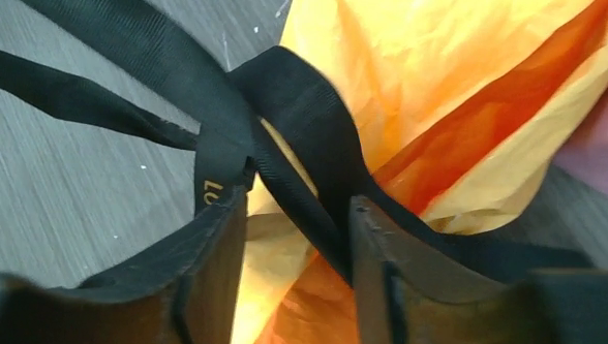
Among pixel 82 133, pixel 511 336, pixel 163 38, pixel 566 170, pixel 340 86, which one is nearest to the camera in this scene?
pixel 511 336

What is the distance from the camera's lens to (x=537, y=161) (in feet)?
0.439

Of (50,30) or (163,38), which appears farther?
(50,30)

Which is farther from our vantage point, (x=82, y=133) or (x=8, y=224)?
(x=8, y=224)

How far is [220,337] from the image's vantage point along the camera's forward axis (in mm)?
103

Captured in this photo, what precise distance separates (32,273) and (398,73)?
267mm

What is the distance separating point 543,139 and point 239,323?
0.117 meters

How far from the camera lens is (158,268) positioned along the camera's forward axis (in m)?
0.082

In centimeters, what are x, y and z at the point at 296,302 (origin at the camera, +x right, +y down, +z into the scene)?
(-0.3, 4.5, 15.6)

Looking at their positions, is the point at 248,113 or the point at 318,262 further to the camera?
the point at 318,262

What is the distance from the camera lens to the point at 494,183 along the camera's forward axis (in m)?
0.139

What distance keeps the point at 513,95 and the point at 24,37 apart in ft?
0.995

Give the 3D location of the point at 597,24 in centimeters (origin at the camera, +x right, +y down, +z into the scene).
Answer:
(8.2, -4.2, 12.2)

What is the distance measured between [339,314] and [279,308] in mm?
21

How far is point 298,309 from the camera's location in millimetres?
156

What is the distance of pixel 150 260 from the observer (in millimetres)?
86

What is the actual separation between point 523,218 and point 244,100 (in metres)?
0.133

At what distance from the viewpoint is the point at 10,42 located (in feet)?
0.972

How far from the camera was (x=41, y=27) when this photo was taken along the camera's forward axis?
286mm

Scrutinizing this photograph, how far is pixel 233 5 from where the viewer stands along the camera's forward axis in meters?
0.238

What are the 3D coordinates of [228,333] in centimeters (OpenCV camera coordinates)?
(-1.9, 3.9, 11.1)

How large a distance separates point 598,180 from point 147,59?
0.543ft

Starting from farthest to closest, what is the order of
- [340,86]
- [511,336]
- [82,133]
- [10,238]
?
[10,238] → [82,133] → [340,86] → [511,336]
